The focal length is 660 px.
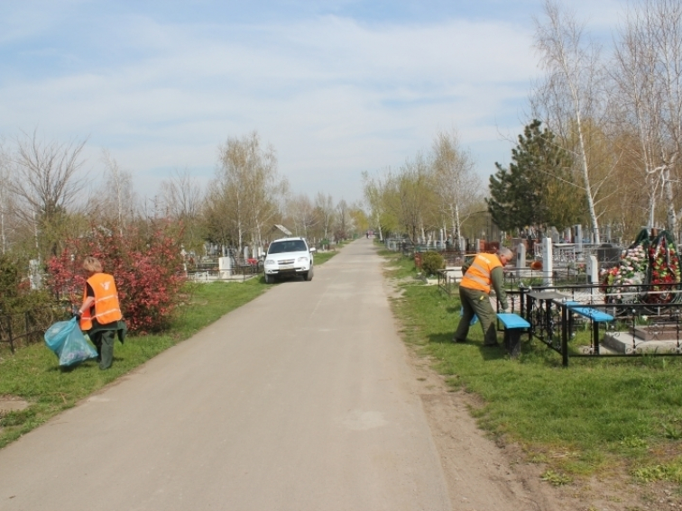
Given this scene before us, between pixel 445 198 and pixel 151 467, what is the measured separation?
42423 millimetres

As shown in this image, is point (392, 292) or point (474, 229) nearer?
point (392, 292)

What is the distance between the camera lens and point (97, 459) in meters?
5.51

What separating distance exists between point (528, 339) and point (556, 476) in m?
5.52

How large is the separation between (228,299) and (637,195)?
1774 centimetres

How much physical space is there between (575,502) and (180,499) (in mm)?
2627

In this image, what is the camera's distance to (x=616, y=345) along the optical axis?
8.79 metres

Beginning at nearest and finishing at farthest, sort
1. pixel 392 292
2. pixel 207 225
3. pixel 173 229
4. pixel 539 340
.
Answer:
pixel 539 340
pixel 173 229
pixel 392 292
pixel 207 225

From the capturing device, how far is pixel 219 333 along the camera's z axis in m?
13.0

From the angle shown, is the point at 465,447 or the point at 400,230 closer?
the point at 465,447

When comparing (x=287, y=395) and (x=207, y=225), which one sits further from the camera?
(x=207, y=225)

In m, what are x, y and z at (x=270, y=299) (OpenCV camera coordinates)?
(-2.17, 1.35, 20.25)

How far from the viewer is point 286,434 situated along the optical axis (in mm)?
5964

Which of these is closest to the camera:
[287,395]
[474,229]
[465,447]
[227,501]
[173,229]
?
[227,501]

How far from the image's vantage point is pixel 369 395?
7.50m

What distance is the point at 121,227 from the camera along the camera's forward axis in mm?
12697

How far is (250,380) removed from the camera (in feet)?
27.5

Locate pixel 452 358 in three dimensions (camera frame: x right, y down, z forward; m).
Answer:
(1.59, 1.47, 9.44)

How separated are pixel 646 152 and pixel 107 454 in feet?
56.1

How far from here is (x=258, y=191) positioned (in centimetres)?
4471

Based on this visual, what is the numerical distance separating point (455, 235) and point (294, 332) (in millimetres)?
37880

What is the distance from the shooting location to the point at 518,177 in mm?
37545

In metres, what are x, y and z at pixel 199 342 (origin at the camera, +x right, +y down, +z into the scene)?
(-2.57, 1.58, 12.06)
